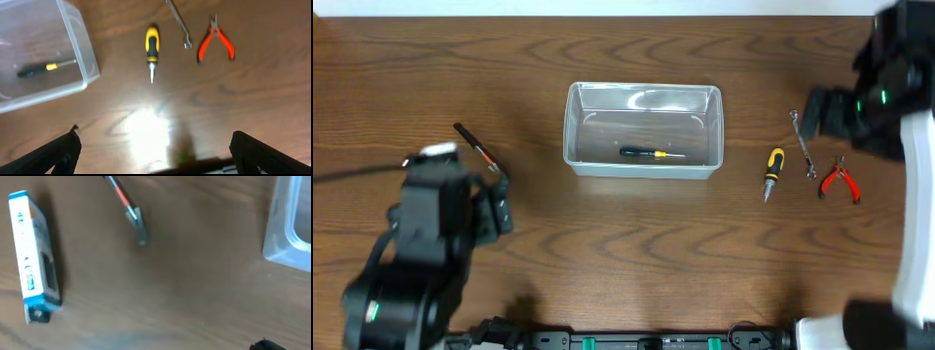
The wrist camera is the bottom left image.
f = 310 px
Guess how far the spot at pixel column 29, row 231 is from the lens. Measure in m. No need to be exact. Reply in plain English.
The depth of the spot at pixel column 29, row 231 is 0.32 m.
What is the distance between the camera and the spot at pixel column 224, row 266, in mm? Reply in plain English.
In camera coordinates, the spot at pixel column 224, row 266 has a depth of 402 mm.
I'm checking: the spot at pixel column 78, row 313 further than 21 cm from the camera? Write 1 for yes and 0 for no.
1
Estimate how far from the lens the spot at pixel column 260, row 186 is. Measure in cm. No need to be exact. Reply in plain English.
The spot at pixel column 260, row 186 appears at a camera distance of 43 cm.
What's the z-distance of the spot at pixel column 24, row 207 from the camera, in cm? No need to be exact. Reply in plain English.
The camera sees the spot at pixel column 24, row 207 at a depth of 33 cm.
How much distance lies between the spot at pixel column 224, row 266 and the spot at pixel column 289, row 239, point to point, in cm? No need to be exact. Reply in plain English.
The spot at pixel column 289, row 239 lies at a distance from the spot at pixel column 224, row 266 of about 10 cm.
